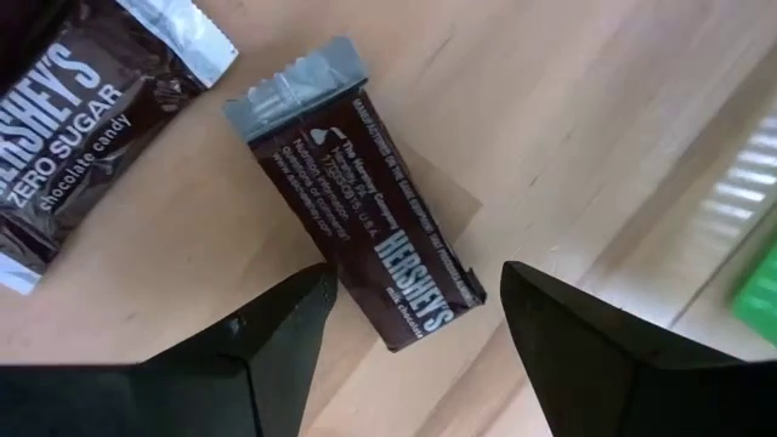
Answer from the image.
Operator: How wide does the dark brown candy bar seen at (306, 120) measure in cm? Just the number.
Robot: 2.8
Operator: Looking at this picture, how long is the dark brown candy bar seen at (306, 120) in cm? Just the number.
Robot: 7.4
